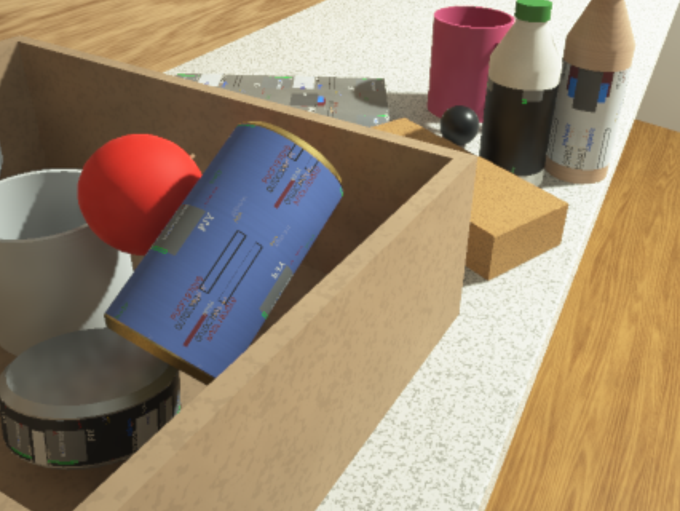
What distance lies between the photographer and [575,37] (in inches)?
22.61

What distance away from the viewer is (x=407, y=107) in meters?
0.777

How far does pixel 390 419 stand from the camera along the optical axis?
15.83 inches

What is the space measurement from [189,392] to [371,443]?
110 mm

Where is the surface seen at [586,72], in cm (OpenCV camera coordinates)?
(21.0, -15.5, 57.6)

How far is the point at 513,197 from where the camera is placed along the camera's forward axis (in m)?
0.532

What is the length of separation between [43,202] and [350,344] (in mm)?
253

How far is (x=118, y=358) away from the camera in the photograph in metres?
0.379

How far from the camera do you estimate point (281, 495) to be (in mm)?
314

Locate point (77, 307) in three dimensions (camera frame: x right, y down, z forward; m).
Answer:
(-0.152, 0.030, 0.427)

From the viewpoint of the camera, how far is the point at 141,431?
1.165 ft

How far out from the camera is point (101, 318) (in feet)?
1.448

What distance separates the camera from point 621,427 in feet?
4.343

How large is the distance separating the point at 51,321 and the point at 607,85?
460 millimetres

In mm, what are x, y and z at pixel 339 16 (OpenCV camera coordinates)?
(-1, -370, 1074)
